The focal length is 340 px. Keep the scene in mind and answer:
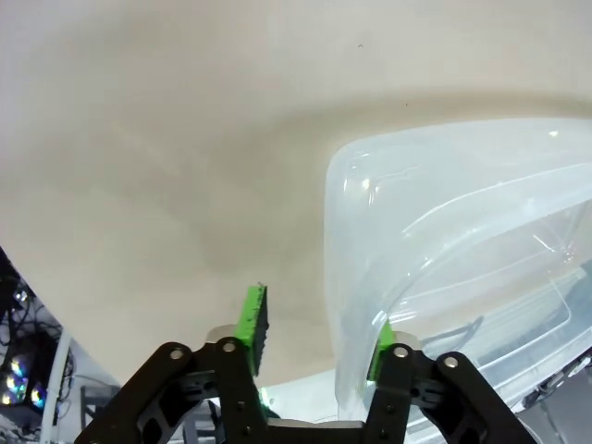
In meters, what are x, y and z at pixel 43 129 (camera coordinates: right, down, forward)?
(-0.123, -0.047, 0.126)

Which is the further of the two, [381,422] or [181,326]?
[181,326]

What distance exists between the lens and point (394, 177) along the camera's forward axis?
0.590 ft

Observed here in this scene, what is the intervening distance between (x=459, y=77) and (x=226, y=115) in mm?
124

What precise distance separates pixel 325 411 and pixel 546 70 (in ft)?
1.316

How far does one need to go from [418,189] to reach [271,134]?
8.9 centimetres

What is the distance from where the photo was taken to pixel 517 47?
14.7cm

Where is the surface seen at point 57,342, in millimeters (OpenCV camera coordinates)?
(-1223, 594, 1341)

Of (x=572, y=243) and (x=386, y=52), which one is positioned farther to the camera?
(x=572, y=243)

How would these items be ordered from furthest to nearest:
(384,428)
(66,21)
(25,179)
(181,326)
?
1. (181,326)
2. (25,179)
3. (66,21)
4. (384,428)

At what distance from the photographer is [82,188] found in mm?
149

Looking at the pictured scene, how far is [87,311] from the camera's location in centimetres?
19.7

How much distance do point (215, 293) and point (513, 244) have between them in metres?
0.246

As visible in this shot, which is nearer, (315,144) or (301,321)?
(315,144)

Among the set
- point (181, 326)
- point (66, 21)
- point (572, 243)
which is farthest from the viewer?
point (572, 243)

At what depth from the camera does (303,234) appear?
0.195 m

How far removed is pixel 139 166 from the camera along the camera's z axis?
15.0 cm

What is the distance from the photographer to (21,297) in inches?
44.91

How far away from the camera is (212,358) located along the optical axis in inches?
4.02

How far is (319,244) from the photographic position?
0.662 ft

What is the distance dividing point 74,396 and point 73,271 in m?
2.149

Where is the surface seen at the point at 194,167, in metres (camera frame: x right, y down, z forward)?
(-0.050, -0.029, 0.158)

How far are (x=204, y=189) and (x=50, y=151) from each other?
0.280 feet
